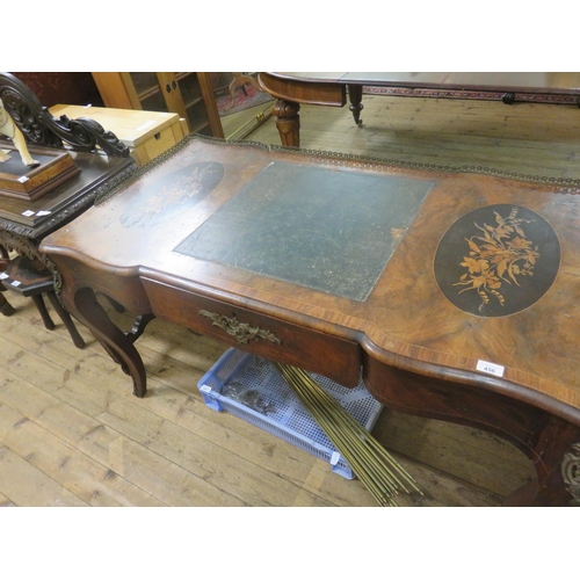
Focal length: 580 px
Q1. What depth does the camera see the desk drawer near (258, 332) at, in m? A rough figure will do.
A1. 1.34 meters.

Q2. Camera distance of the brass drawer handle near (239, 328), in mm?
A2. Looks like 1364 millimeters.

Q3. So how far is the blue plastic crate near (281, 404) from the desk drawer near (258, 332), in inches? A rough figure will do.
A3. roughly 21 inches

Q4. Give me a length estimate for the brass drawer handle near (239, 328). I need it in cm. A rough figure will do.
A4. Roughly 20 centimeters at its longest.

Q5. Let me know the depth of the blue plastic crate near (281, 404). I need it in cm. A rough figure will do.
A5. It's 179 centimeters away.

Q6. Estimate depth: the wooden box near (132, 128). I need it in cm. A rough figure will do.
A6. About 223 centimeters.

